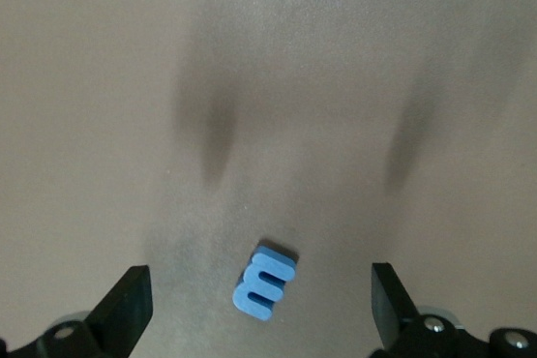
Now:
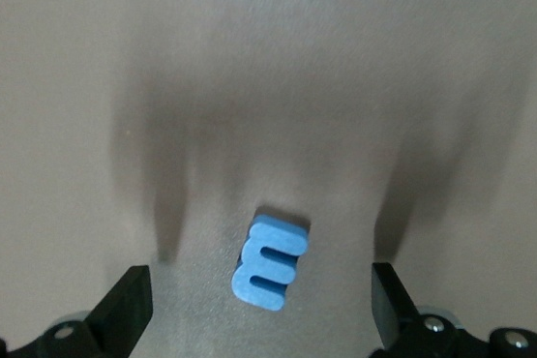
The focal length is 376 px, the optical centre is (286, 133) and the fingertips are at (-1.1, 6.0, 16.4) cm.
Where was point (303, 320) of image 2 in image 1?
[283, 330]
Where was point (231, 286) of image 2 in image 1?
[232, 298]
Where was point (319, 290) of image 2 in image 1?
[299, 308]
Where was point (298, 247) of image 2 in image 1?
[287, 274]
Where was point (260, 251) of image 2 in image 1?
[258, 274]
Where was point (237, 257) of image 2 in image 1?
[239, 275]
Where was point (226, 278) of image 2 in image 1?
[228, 290]
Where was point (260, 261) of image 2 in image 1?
[257, 282]
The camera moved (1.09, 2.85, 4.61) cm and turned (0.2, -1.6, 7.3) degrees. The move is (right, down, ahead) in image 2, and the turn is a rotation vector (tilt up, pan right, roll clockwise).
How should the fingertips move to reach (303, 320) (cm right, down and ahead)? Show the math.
Match in image 1: (283, 330)
Lens distortion: small
Corrected for the turn = (283, 330) rotated by (-0.2, 1.6, -7.3) degrees = (319, 330)
Disparity in x = 319 - 303 = 16 px
Pixels from centre = 319 - 286 = 33 px
Depth = (focal length * move right - pixels from centre * move ahead) / disparity = (376 * 1.09 - 33 * 4.61) / 16 = (409.84 - 152.13) / 16 = 257.71 / 16 = 16.1 cm
Right of the camera = (x - centre x) * depth / focal length = (303 - 286) * 16.1 / 376 = 0.7 cm
Down from the camera = (y - centre y) * depth / focal length = (320 - 133) * 16.1 / 376 = 8.0 cm
Offset = (right, down, depth) - fingertips = (0.7, 8.0, 16.1) - (-1.1, 6.0, 16.4) = (1.8, 2.0, -0.3) cm
Between the fingers? no
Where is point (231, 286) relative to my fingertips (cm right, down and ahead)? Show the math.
Match in image 1: (232, 298)
Lens distortion: small
Corrected for the turn = (232, 298) rotated by (-0.2, 1.6, -7.3) degrees = (264, 304)
Disparity in x = 264 - 231 = 33 px
Pixels from centre = 264 - 286 = -22 px
Depth = (focal length * move right - pixels from centre * move ahead) / disparity = (376 * 1.09 - (-22) * 4.61) / 33 = (409.84 - (-101.42)) / 33 = 511.26 / 33 = 15.5 cm
Right of the camera = (x - centre x) * depth / focal length = (231 - 286) * 15.5 / 376 = -2.3 cm
Down from the camera = (y - centre y) * depth / focal length = (286 - 133) * 15.5 / 376 = 6.3 cm
Offset = (right, down, depth) - fingertips = (-2.3, 6.3, 15.5) - (-1.1, 6.0, 16.4) = (-1.2, 0.3, -0.9) cm
Between the fingers? yes
